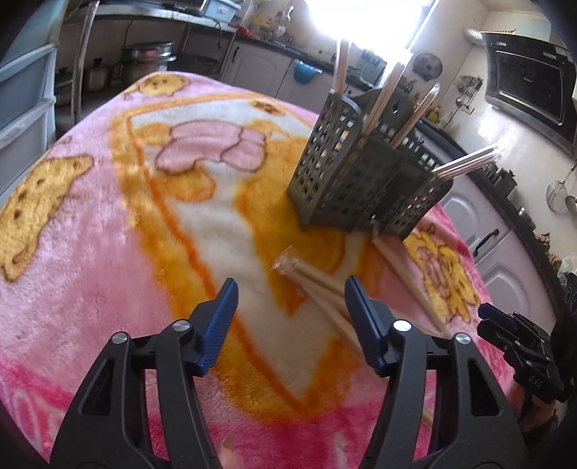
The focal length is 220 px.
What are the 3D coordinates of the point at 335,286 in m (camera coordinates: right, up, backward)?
(0.038, -0.045, -0.172)

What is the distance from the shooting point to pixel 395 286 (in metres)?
0.215

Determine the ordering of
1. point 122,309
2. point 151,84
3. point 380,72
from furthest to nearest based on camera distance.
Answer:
point 380,72 > point 151,84 > point 122,309

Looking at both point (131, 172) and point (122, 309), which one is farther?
point (131, 172)

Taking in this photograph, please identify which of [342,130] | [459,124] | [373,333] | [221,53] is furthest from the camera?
[459,124]

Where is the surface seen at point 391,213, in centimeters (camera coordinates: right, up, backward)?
(12.1, 2.0, -24.1)

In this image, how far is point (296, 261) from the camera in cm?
16.9

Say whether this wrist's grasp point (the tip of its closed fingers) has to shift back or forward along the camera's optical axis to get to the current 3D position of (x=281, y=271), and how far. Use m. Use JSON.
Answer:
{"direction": "forward", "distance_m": 0.036}

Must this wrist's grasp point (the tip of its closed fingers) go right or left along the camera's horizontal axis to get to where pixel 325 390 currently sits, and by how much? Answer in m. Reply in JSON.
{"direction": "right", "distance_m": 0.025}

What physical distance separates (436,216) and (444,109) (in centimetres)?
183.9

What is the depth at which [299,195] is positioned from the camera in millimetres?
228

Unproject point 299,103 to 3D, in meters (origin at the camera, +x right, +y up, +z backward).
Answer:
(0.075, 0.870, -1.353)

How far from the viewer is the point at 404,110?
0.213 meters

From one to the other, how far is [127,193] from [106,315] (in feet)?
0.358

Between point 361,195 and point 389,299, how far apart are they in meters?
0.107

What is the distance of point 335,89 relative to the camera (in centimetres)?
17.5

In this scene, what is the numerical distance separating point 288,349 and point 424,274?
0.226 metres

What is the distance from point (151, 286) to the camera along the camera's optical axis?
0.394 ft

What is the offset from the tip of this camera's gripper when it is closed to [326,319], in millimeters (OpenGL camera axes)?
(30, -33, -27)

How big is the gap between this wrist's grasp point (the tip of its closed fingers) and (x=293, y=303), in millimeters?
32

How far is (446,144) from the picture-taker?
30.75 inches

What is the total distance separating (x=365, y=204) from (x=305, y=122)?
33.7cm

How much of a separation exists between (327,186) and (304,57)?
4.672ft

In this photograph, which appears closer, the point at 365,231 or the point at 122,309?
the point at 122,309

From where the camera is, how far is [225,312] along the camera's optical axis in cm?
9.4

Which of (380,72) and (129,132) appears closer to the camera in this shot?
(129,132)

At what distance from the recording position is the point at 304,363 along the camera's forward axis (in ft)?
0.418
